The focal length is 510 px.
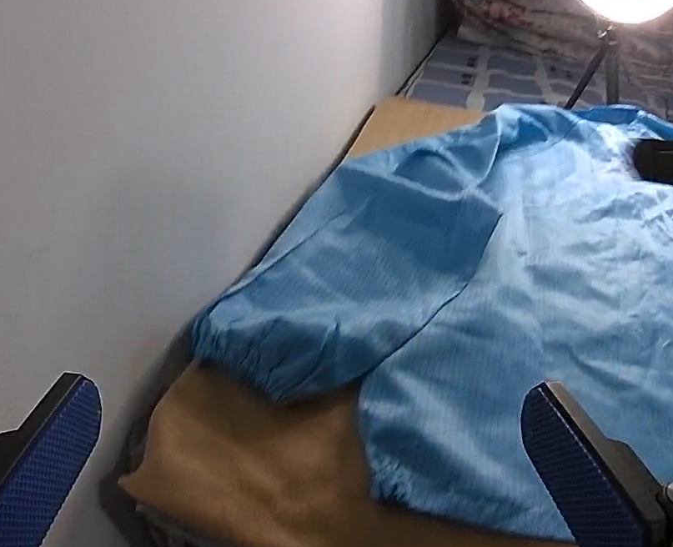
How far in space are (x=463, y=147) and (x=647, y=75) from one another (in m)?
1.019

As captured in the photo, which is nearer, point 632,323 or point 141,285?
point 141,285

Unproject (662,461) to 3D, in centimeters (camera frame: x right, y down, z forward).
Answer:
(24.8, 14.6, 31.5)

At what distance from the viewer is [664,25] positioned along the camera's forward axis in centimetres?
110.0

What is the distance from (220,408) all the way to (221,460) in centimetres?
4.6

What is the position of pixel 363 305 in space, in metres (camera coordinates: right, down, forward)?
(0.024, 0.028, 0.452)

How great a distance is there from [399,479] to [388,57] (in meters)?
0.758

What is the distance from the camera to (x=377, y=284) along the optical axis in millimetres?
486

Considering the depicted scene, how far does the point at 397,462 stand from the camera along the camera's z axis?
0.331m

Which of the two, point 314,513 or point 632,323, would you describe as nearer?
point 314,513

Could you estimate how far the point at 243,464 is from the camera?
33.3 cm

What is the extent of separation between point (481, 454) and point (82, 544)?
0.969ft

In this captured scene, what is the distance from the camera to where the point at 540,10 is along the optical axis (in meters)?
1.216

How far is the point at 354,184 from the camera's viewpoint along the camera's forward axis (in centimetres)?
59.8

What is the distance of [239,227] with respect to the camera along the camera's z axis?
18.31 inches

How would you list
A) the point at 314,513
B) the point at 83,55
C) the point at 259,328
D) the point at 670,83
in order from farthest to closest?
the point at 670,83, the point at 259,328, the point at 314,513, the point at 83,55

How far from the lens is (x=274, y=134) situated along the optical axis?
1.615ft

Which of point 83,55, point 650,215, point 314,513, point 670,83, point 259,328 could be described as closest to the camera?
point 83,55

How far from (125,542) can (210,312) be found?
0.708 feet

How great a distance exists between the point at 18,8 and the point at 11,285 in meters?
0.136

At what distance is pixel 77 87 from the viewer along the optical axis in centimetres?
23.4

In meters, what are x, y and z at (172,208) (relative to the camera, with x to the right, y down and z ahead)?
(-0.117, -0.046, 0.353)

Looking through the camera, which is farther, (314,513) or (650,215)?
(650,215)
